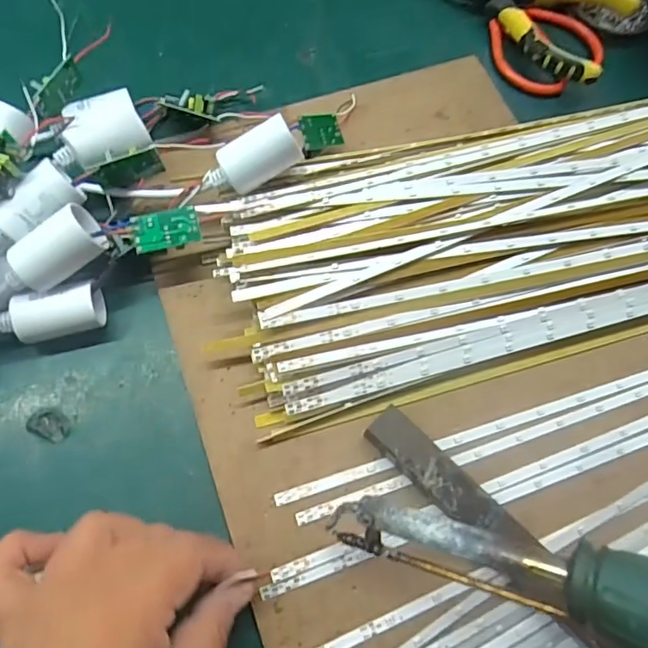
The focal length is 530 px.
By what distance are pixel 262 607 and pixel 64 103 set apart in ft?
1.008

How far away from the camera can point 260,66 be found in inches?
14.83

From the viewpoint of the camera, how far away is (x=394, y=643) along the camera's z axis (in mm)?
250

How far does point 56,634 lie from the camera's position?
18.7 cm

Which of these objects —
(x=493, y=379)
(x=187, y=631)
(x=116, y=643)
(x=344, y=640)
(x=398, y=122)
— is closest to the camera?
(x=116, y=643)

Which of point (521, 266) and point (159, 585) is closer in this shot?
point (159, 585)

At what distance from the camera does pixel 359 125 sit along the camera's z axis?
35.8cm

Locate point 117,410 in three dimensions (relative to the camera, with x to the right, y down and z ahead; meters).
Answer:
(-0.113, 0.047, 0.289)

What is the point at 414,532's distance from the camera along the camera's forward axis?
0.216 meters

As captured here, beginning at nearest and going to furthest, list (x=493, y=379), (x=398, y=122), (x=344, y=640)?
(x=344, y=640) → (x=493, y=379) → (x=398, y=122)

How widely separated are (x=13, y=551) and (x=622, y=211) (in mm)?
353

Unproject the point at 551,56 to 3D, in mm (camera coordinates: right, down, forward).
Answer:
(155, -183, 361)

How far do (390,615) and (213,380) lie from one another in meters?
0.148

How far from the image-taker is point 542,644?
0.254m

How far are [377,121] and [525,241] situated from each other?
13.3cm

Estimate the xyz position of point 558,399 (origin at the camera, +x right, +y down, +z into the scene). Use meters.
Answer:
(0.133, 0.043, 0.301)

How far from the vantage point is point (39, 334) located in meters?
0.281

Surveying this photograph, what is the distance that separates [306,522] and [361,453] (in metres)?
0.045

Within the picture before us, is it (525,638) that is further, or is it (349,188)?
(349,188)

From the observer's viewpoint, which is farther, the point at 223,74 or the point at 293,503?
the point at 223,74

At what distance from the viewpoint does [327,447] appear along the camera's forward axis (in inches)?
10.95

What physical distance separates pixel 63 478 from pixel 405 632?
18.8 cm

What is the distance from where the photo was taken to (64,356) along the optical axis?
29.8 cm
